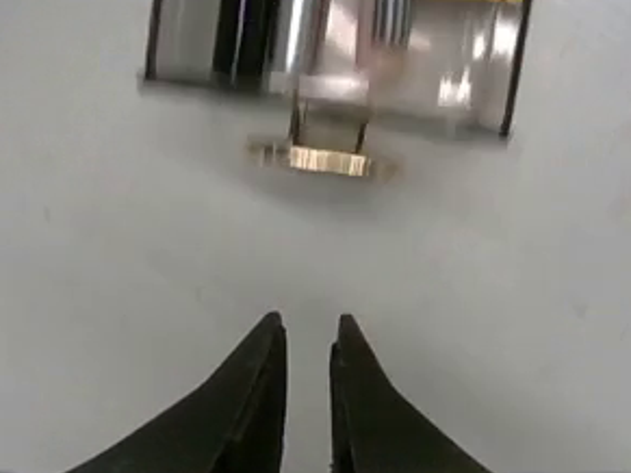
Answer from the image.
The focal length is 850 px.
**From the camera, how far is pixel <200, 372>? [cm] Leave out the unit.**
25.8

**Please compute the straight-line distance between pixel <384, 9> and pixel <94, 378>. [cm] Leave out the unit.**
14.0

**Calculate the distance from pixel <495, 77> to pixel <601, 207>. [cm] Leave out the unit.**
4.8

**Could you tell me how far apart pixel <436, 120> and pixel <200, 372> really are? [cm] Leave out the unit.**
10.3

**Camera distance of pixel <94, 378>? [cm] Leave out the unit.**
26.1

